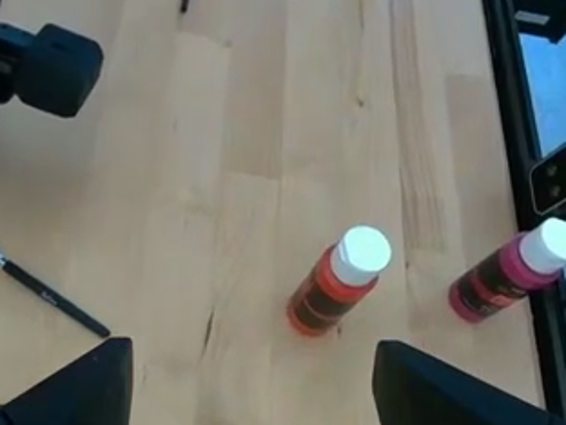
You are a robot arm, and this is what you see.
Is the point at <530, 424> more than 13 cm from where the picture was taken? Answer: no
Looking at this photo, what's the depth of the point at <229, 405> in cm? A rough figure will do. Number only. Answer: 36
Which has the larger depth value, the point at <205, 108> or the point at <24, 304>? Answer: point at <205, 108>
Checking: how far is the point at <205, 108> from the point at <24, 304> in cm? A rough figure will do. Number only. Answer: 21
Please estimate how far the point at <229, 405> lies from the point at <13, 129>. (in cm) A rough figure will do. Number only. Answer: 25
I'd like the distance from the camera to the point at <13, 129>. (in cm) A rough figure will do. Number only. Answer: 41
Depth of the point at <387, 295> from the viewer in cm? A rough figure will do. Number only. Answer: 42
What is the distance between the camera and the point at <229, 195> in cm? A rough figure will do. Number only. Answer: 43
